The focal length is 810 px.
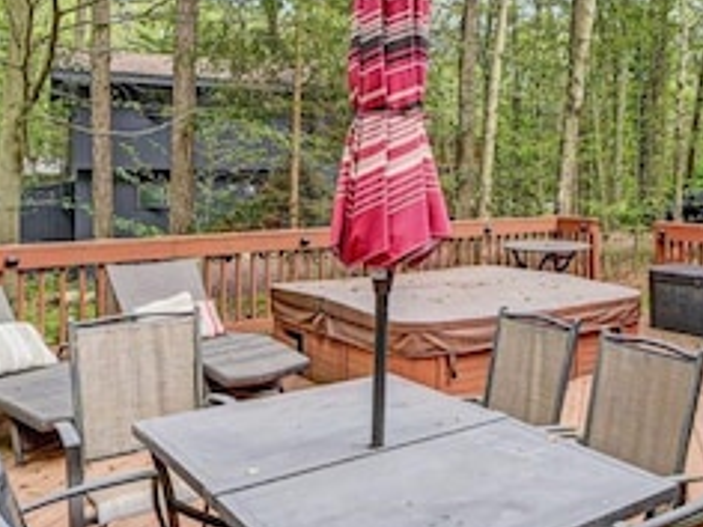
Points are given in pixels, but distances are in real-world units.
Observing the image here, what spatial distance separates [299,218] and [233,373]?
6.90 metres

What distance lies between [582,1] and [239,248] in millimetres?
4743

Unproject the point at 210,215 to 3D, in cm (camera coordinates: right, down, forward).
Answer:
(-190, -79, 1295)

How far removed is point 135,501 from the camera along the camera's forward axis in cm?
358

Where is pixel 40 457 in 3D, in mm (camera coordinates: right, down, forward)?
(-1577, 994, 5281)

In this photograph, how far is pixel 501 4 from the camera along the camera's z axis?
9.18 metres

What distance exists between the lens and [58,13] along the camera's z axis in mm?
6243

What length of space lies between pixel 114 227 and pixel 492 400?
374 inches

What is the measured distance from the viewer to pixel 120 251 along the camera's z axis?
6.66 m

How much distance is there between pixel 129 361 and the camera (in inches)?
151

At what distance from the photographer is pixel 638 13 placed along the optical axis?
536 inches

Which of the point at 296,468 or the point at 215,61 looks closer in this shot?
the point at 296,468

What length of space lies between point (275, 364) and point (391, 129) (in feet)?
9.60

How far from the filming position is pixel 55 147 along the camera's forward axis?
15984 millimetres

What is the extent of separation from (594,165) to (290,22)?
22.7 ft

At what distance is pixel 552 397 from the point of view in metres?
3.24

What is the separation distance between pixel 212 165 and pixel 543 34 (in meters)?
5.97

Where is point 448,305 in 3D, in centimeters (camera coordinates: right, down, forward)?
(72, 28, 583)

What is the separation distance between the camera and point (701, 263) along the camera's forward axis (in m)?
7.84
